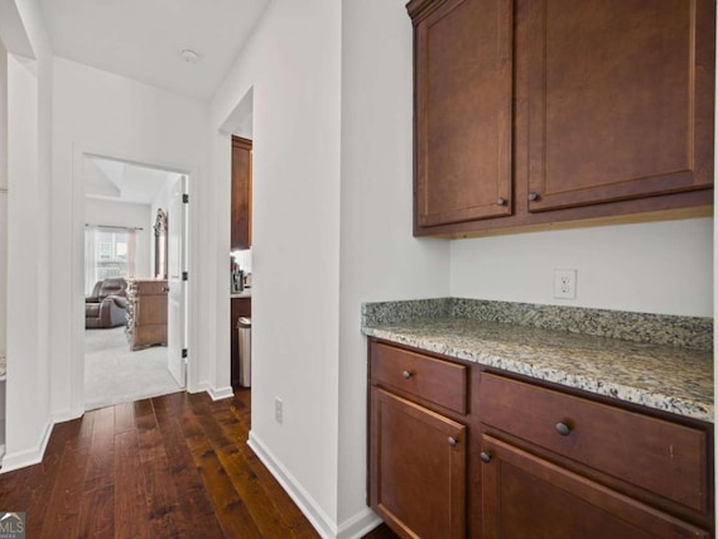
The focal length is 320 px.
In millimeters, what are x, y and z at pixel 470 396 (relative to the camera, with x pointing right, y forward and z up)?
(344, 1023, -396)

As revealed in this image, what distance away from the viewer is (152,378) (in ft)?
10.5

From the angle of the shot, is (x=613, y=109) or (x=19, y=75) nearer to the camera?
(x=613, y=109)

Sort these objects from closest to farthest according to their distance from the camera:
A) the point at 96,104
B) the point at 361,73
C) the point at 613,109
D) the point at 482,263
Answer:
the point at 613,109 → the point at 361,73 → the point at 482,263 → the point at 96,104

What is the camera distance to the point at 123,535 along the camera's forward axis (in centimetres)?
132

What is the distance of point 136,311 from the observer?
4347mm

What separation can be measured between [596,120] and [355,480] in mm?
1554

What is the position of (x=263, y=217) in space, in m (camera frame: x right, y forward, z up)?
(-0.59, 1.95, 0.31)

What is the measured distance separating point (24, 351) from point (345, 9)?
2.41 m

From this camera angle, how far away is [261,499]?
1568 millimetres

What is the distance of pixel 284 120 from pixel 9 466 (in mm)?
2420

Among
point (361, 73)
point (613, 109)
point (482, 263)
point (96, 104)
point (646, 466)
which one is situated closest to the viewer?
point (646, 466)

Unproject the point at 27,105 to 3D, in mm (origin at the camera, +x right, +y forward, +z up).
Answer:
(-1906, 1799, 941)

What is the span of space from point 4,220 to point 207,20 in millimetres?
1779

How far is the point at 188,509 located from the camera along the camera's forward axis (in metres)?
1.48

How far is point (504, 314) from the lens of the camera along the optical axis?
1.52 m

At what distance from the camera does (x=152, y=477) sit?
1.69 m

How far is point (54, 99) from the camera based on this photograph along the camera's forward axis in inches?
90.0

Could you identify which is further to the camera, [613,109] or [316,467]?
[316,467]

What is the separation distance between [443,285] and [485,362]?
0.76 meters

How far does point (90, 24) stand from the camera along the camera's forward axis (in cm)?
202

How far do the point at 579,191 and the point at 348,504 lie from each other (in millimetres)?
1446

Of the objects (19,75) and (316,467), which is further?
(19,75)
